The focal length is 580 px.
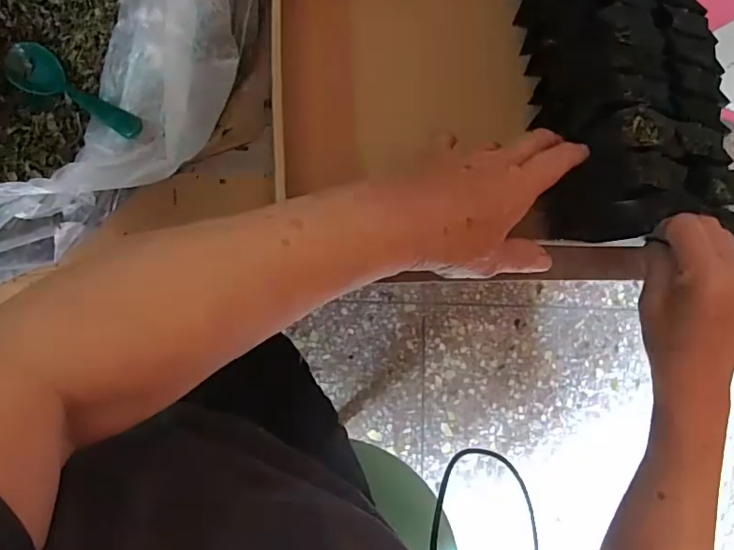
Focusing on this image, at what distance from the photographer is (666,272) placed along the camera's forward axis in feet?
0.982

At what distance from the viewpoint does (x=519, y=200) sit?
0.321m

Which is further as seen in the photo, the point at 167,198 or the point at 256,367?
the point at 256,367

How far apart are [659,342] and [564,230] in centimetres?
14.7

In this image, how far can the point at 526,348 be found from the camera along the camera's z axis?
40.37 inches

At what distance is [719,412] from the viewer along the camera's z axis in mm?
284

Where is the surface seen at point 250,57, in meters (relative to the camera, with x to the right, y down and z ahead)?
(-0.085, -0.160, 0.394)

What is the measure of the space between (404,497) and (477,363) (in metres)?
0.537

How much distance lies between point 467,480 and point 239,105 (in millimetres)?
815

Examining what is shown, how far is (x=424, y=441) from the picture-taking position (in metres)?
0.969

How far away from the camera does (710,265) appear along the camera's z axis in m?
0.272

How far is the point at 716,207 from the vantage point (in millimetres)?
335

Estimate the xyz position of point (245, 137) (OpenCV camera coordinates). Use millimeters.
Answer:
(-87, -101, 403)

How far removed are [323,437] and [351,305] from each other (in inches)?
20.17

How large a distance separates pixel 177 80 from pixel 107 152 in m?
0.058

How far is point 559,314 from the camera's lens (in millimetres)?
1037

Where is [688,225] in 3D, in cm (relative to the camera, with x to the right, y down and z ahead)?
(18.0, -3.2, 28.8)

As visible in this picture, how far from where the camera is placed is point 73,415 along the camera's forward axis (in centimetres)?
20.5

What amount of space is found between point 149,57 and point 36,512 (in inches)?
10.52
